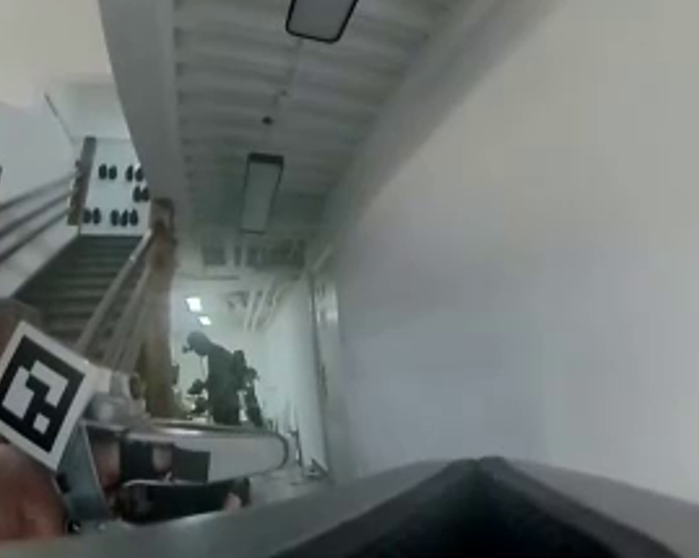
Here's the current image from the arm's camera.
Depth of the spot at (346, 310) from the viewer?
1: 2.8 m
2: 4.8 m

1: 2.8 m

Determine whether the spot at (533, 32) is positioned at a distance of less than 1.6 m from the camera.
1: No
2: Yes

2: Yes

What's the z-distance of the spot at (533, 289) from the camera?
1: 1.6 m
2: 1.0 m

2: 1.0 m

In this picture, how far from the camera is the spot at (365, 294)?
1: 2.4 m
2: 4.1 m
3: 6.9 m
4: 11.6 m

1: 2.4 m

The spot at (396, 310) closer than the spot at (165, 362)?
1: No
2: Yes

2: Yes

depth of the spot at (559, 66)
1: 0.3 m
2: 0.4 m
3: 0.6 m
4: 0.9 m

4: 0.9 m

